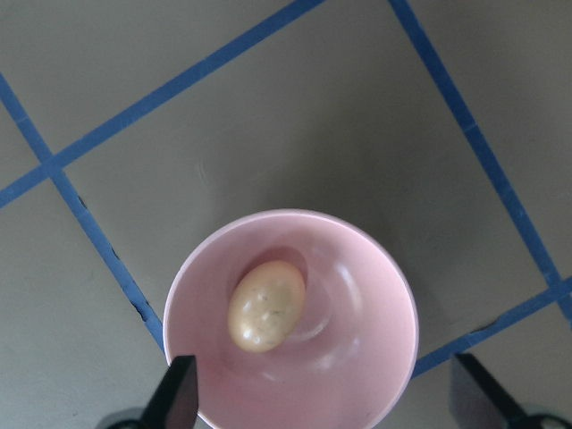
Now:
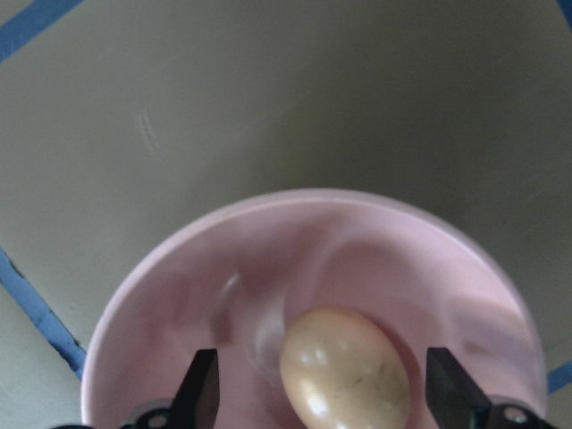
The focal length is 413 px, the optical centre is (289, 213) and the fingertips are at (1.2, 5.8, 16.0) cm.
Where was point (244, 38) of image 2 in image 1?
[261, 123]
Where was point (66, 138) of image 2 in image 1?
[153, 176]
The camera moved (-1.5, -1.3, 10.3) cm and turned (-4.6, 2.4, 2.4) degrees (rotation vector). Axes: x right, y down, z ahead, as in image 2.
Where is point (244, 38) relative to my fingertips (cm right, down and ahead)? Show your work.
Match in image 1: (261, 123)
Lens distortion: small
Without the rotation = (261, 123) rotated by (4.6, -2.4, -2.4) degrees = (238, 89)
Parallax in y = 89 - 38 = 51 px
Pixels from centre = 89 - 213 = -124 px
Depth = (focal length · move down - pixels from centre · move ahead) / parallax = (413 · (-1.3) - (-124) · 10.3) / 51 = (-536.9 - (-1277.2)) / 51 = 740.3 / 51 = 14.5 cm
Right of the camera = (x - centre x) · depth / focal length = (244 - 289) · 14.5 / 413 = -1.6 cm
Down from the camera = (y - centre y) · depth / focal length = (38 - 213) · 14.5 / 413 = -6.1 cm
From the fingertips = (right, down, depth) - fingertips = (-1.6, -6.1, 14.5) - (1.2, 5.8, 16.0) = (-2.8, -11.9, -1.5) cm
Would closing now pinch that exact spot? no
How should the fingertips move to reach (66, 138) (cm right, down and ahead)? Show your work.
Match in image 1: (153, 176)
Lens distortion: small
Without the rotation = (153, 176) rotated by (4.6, -2.4, -2.4) degrees = (130, 148)
Parallax in x = 130 - 66 = 64 px
Pixels from centre = 130 - 289 = -159 px
Depth = (focal length · move right - pixels from centre · move ahead) / parallax = (413 · (-1.5) - (-159) · 10.3) / 64 = (-619.5 - (-1637.7)) / 64 = 1018.2 / 64 = 15.9 cm
Right of the camera = (x - centre x) · depth / focal length = (66 - 289) · 15.9 / 413 = -8.6 cm
Down from the camera = (y - centre y) · depth / focal length = (138 - 213) · 15.9 / 413 = -2.9 cm
From the fingertips = (right, down, depth) - fingertips = (-8.6, -2.9, 15.9) - (1.2, 5.8, 16.0) = (-9.8, -8.7, -0.1) cm
Would closing now pinch that exact spot? no
